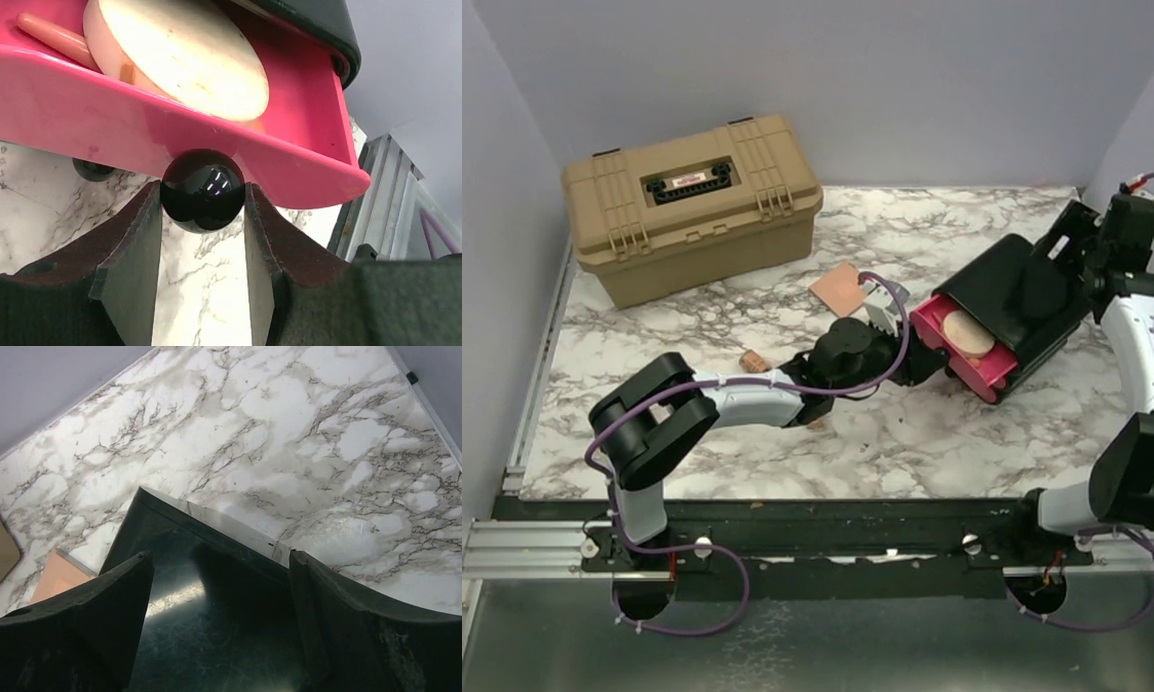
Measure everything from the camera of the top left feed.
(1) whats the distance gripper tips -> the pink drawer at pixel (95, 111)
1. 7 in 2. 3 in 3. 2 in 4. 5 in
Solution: 3. 2 in
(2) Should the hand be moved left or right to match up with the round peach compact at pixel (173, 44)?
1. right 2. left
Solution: 2. left
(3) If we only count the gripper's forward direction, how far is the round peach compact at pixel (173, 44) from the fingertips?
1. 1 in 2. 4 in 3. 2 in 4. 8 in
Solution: 3. 2 in
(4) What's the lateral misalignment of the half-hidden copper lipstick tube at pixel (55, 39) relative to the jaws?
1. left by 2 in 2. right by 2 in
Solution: 1. left by 2 in
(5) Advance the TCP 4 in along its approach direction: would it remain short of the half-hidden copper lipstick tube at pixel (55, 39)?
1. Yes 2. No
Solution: 2. No
